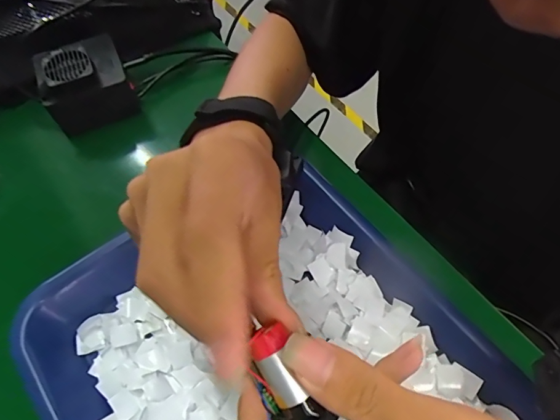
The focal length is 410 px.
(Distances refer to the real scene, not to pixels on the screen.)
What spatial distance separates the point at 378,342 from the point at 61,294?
23.2cm

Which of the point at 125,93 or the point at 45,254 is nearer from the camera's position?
the point at 125,93

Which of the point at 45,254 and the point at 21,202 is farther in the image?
the point at 45,254

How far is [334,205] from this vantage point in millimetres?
317

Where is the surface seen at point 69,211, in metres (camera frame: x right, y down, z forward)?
(-0.228, 0.002, 0.444)

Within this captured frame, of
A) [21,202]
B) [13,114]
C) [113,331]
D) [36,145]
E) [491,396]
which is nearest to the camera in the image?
[491,396]

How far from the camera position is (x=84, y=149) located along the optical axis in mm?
419

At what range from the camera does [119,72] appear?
1.256 feet

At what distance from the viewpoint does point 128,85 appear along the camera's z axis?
39.5 cm

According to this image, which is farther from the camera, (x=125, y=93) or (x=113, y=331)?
(x=125, y=93)

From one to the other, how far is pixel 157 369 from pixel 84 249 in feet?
0.825

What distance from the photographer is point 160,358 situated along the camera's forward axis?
0.957 ft

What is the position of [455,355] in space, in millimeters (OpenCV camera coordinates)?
(120, 99, 278)

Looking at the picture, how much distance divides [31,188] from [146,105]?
0.138 m

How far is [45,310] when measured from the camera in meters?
0.291

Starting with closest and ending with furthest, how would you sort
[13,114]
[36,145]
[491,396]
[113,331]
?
1. [491,396]
2. [113,331]
3. [13,114]
4. [36,145]

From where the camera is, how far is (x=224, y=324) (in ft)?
0.415

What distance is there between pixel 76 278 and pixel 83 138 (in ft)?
0.571

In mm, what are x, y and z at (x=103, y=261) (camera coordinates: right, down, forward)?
(-133, 39, 308)

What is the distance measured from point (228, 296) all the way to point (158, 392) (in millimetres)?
190

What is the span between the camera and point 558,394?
189 mm

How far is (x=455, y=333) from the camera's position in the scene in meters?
0.282
